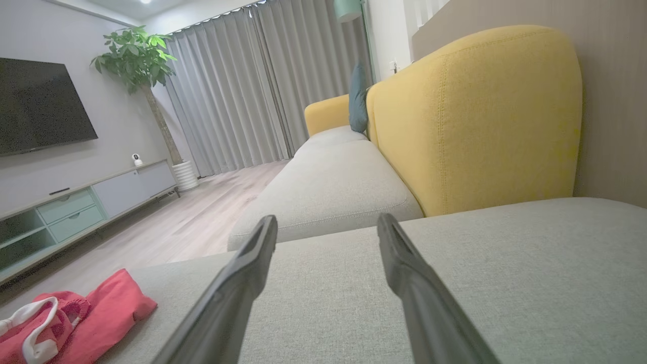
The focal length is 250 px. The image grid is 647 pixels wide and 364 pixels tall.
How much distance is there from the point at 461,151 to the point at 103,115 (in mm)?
3447

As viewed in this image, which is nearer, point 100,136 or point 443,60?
point 443,60

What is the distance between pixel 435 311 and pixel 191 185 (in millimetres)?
3721

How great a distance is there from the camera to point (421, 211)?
2.177ft

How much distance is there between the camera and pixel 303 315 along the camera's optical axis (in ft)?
0.95

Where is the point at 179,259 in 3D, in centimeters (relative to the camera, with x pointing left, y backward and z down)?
(81.6, -140.1, 32.4)

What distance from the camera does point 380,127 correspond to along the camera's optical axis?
131.1cm

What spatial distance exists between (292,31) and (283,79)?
0.59 metres

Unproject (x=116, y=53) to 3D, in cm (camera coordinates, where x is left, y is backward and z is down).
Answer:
(229.4, -264.2, -164.2)

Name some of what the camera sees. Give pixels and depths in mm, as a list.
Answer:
- garment (76,318): 324 mm

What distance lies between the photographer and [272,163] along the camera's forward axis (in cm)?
382.1

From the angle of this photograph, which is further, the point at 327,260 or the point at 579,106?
the point at 579,106

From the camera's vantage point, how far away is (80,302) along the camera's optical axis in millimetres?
331

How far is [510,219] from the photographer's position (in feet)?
1.28

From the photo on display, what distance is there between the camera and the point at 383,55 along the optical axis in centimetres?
247.1

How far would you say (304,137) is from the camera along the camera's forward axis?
3.72 metres

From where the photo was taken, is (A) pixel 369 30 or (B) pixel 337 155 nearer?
(B) pixel 337 155

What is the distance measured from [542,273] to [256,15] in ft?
13.28
